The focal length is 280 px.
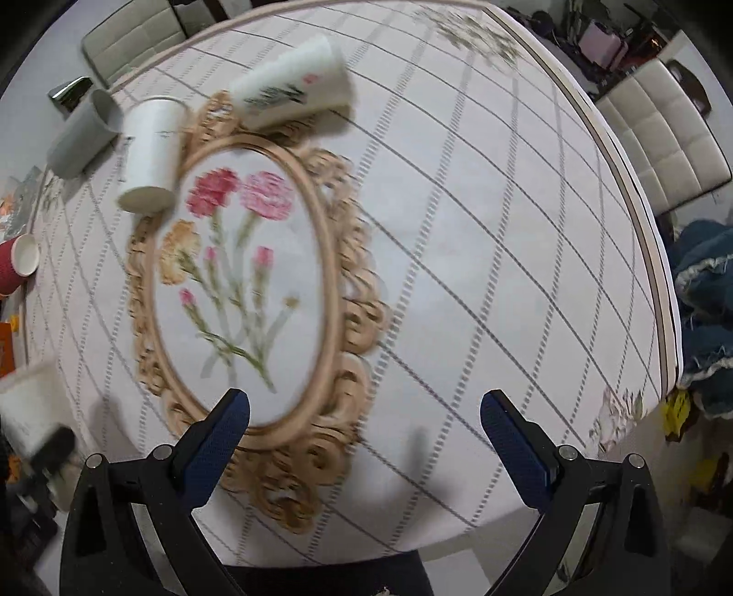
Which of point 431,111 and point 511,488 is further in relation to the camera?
point 431,111

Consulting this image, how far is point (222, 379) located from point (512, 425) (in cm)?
18.3

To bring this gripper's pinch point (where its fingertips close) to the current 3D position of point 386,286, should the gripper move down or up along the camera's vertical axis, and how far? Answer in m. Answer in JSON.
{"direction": "up", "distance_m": 0.053}

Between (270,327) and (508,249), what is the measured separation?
0.596 feet

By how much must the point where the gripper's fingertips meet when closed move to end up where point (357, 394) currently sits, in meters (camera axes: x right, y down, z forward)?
(-0.006, 0.018, 0.051)

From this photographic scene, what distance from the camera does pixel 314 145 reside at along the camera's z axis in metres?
0.198

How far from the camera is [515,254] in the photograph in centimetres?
18.9

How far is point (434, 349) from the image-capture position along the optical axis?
7.21 inches

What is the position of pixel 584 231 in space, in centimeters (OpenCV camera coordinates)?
(20.0, -7.2, 19.2)

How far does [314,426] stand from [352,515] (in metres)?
0.079

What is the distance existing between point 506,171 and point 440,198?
0.073 meters

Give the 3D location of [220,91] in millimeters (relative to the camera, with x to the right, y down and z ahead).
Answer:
(-157, -240, 207)

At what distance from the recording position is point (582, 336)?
0.183 meters

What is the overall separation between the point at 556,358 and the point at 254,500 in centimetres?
26.1

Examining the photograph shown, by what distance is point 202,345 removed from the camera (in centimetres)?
18.4

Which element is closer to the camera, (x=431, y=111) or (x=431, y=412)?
(x=431, y=412)

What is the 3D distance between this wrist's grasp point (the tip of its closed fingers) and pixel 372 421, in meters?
0.062

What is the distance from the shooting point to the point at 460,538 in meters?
0.168

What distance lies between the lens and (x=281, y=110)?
17.0 centimetres

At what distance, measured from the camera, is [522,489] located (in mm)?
67

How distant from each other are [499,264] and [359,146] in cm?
14.1

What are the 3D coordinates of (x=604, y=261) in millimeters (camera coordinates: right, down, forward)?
(225, -47, 190)

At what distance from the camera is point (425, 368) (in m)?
0.182

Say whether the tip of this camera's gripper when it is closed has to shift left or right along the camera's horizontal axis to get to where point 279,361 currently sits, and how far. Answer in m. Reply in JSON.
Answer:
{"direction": "left", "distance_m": 0.058}
